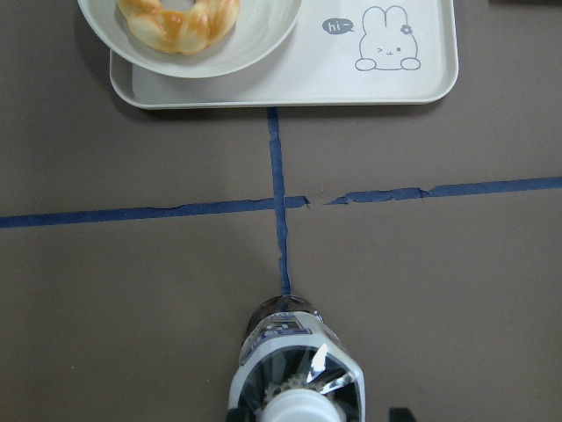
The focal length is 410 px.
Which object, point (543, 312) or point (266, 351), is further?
point (543, 312)

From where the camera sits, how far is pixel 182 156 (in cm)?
36.2

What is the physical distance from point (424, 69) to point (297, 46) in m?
0.12

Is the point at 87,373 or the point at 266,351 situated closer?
the point at 266,351

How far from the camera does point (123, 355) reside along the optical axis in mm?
343

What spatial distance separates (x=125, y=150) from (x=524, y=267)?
368 millimetres

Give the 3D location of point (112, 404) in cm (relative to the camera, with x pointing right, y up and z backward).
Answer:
(-14.1, -16.3, -33.8)

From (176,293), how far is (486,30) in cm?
37.2

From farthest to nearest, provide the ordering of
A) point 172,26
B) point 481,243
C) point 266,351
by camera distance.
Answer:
point 481,243 > point 172,26 > point 266,351

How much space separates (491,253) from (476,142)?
0.10 metres

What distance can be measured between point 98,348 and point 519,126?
420mm

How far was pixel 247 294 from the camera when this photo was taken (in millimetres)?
350

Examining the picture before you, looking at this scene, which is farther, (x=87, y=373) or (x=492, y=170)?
(x=492, y=170)

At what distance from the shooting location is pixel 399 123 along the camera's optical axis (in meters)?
0.37

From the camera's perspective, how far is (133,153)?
1.186ft

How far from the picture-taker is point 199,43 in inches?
13.55

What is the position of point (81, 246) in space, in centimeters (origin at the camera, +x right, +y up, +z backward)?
(-17.4, -3.2, -35.2)

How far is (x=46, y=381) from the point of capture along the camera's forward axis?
1.112 ft

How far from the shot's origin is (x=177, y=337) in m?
0.34

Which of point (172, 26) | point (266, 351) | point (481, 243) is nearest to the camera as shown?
point (266, 351)

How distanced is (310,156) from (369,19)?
0.467 ft

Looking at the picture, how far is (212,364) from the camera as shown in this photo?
343 mm

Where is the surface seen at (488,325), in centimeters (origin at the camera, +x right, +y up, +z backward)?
(17.9, -10.0, -35.1)
